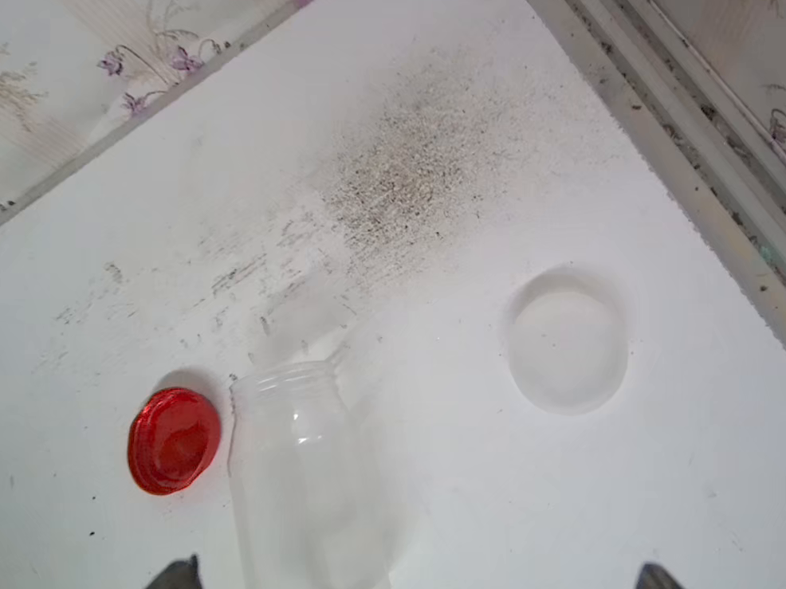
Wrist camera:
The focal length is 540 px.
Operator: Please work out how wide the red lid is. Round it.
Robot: 0.06 m
